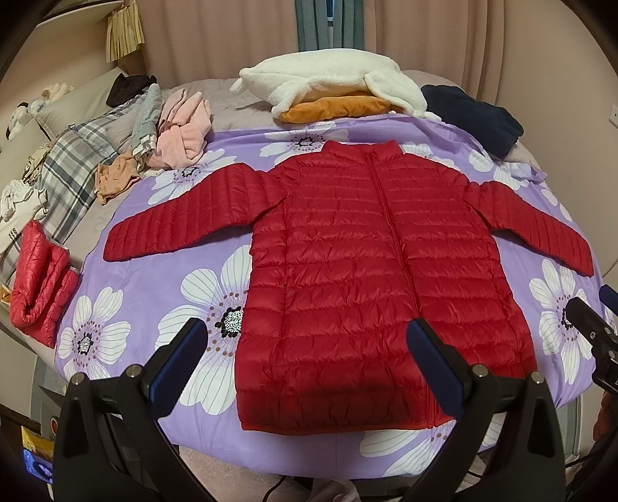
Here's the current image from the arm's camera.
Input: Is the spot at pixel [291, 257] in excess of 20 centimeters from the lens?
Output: yes
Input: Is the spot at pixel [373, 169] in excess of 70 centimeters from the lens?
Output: no
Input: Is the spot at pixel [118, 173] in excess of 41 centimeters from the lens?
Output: yes
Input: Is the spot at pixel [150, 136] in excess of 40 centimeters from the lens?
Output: yes
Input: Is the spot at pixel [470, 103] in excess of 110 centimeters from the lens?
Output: no
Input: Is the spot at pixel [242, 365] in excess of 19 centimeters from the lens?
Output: yes
